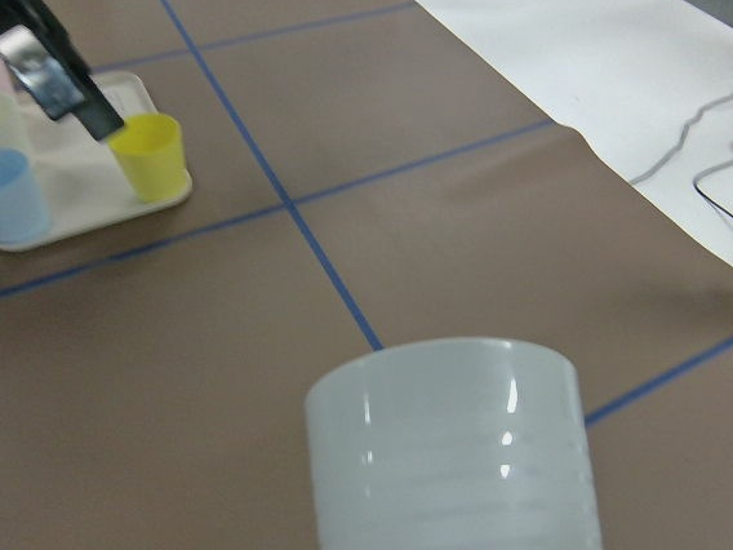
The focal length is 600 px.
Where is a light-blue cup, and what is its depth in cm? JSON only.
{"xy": [23, 212], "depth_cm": 60.7}
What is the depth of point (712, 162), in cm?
93.2
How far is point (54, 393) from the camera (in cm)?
52.1
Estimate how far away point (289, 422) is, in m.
0.518
